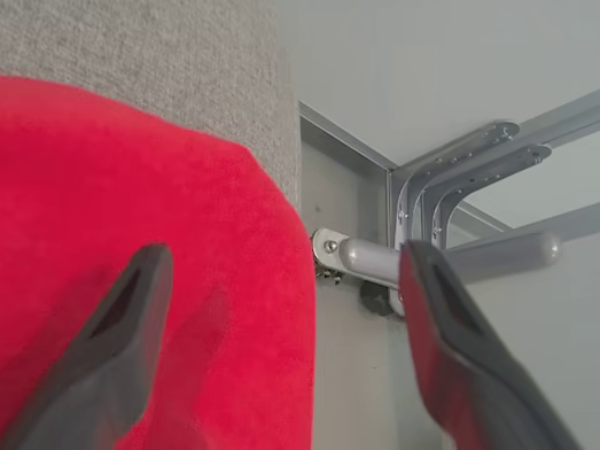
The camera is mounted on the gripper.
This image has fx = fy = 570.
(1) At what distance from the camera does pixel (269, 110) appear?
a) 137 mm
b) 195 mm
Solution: b) 195 mm
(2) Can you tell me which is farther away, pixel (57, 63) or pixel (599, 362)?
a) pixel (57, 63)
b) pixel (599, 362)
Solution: b) pixel (599, 362)
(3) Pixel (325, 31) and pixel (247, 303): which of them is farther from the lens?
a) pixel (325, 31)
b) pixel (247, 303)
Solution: a) pixel (325, 31)
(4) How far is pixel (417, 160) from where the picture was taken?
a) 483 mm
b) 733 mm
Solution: b) 733 mm
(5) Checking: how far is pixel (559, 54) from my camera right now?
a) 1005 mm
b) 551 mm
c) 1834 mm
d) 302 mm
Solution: b) 551 mm
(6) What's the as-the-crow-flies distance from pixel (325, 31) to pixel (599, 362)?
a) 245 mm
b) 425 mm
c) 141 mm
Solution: b) 425 mm
